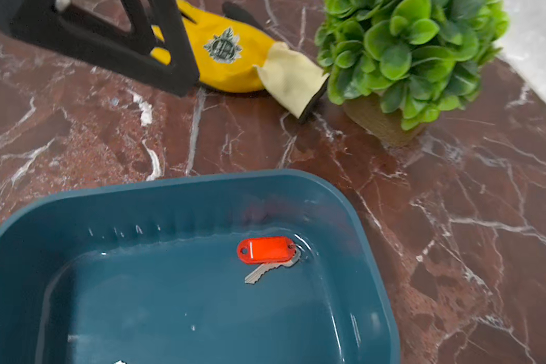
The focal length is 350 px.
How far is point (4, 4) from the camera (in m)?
0.113
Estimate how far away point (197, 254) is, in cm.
29.0
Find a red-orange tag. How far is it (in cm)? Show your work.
Position in the image: (262, 250)
Opposite edges: (237, 252), (295, 248)
Size in pixels = √((295 − 237)² + (252 − 248)²) = 58 px
True size ≈ 4.9 cm
Distance = focal length × true size ÷ size in pixels = 350 × 4.9 ÷ 58 = 29.6 cm
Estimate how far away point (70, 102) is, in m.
0.364
